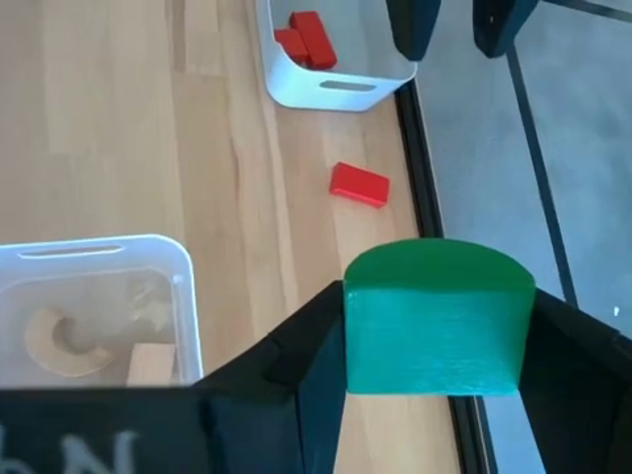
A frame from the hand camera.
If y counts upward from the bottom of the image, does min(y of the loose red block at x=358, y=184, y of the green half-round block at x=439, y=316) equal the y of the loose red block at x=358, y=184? no
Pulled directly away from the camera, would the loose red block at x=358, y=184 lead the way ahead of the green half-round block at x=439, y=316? yes
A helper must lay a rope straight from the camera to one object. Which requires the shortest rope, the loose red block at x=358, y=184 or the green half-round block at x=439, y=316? the green half-round block
